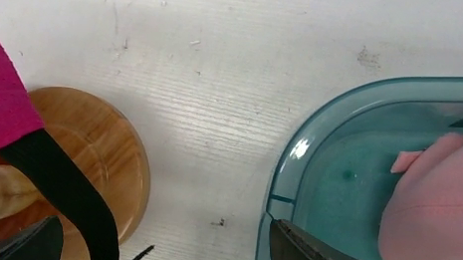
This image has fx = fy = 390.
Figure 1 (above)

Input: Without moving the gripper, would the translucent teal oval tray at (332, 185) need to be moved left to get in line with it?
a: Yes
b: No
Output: a
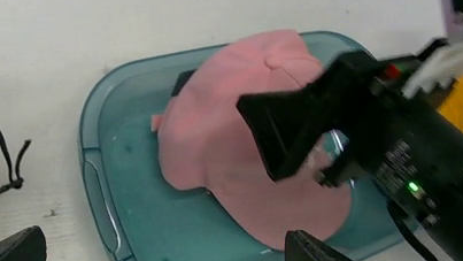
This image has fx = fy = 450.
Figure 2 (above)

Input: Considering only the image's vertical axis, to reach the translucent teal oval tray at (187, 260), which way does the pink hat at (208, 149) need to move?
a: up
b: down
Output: b
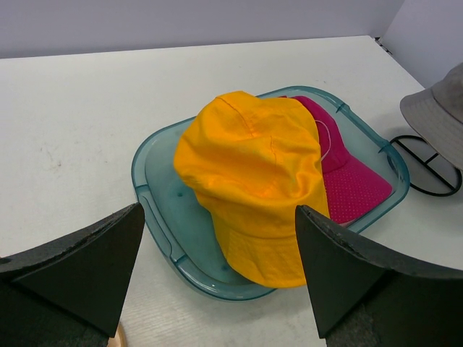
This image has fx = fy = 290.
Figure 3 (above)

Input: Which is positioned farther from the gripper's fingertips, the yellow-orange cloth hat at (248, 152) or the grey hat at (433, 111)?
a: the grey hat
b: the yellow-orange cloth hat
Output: a
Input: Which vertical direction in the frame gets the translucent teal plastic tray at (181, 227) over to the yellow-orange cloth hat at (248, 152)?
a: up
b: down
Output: a
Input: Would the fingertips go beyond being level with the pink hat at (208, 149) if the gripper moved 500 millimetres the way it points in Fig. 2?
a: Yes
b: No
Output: a
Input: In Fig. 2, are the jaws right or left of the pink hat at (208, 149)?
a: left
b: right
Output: a
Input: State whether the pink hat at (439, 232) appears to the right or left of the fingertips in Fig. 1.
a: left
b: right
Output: b
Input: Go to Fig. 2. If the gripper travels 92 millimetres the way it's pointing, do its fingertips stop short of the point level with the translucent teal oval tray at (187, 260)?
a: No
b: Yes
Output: b
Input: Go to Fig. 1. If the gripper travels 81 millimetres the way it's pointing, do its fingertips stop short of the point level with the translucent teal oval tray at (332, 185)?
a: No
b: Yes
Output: b
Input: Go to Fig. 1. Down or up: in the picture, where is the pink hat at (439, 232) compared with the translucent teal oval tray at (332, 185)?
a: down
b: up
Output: a
